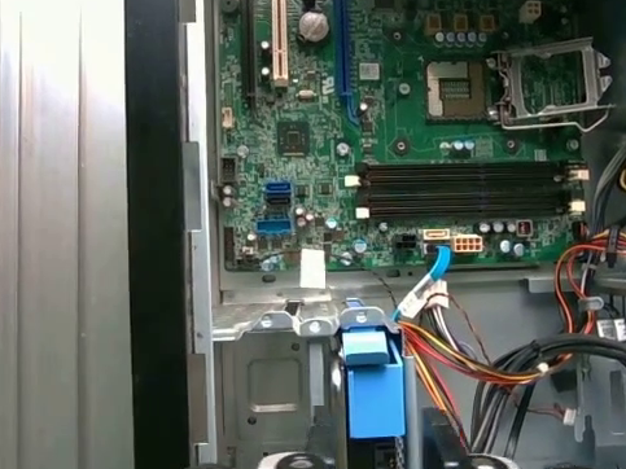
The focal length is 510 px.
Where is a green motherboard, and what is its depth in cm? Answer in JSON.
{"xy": [370, 152], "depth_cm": 34.2}
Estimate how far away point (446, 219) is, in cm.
34.3
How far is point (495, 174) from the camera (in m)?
0.343
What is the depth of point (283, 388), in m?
0.350
